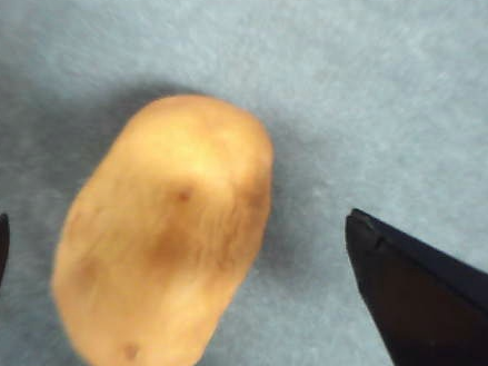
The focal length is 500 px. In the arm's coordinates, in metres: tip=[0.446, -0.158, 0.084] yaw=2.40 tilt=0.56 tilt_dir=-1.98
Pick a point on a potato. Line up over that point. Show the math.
Potato: at (165, 238)
Spot straight below the gripper: (185, 227)
Error right in the image ~ -0.007 m
Error up in the image ~ -0.003 m
Image right, in the arm's axes = (cos(yaw), sin(yaw)) = (cos(2.40), sin(2.40)) = (-0.737, 0.675)
Image up, in the arm's axes = (-sin(yaw), cos(yaw)) = (-0.675, -0.737)
Move = error right * image right + error up * image up = -0.007 * (-0.737, 0.675) + (-0.003) * (-0.675, -0.737) = (0.007, -0.003) m
Target = tip + move = (0.446, -0.158) + (0.007, -0.003) = (0.453, -0.161) m
Distance to move = sqrt(0.007**2 + (-0.003)**2) = 0.008 m
Already lined up (within 0.02 m)? 0.008 < 0.02, so yes
